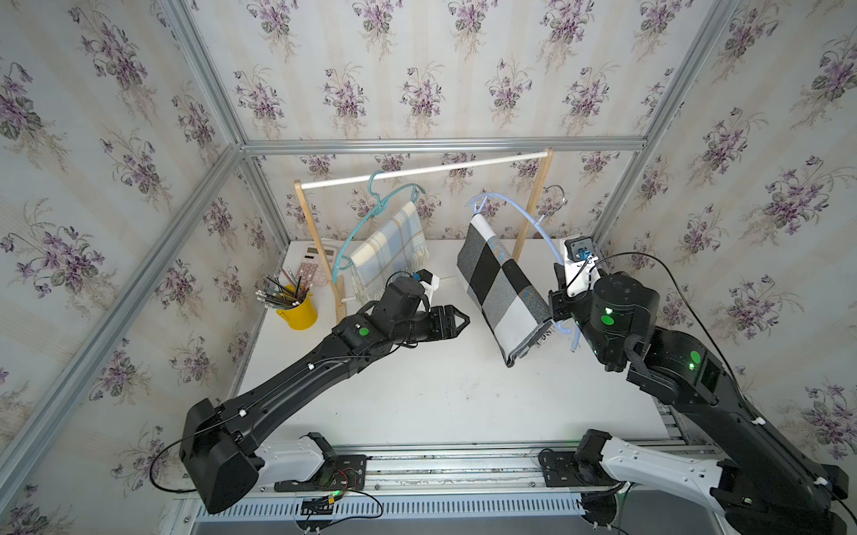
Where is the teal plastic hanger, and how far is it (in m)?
(347, 265), 0.804 m
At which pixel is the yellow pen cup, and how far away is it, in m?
(303, 316), 0.923 m
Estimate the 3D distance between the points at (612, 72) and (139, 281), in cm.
117.4
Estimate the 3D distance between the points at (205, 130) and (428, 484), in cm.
102.5
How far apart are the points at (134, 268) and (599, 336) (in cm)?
83.7
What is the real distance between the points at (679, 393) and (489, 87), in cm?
81.7
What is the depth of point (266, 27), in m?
0.76
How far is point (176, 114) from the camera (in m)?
0.74
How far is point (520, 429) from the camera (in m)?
0.83
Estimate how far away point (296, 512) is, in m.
0.71
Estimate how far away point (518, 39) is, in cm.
79.7
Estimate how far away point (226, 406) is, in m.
0.42
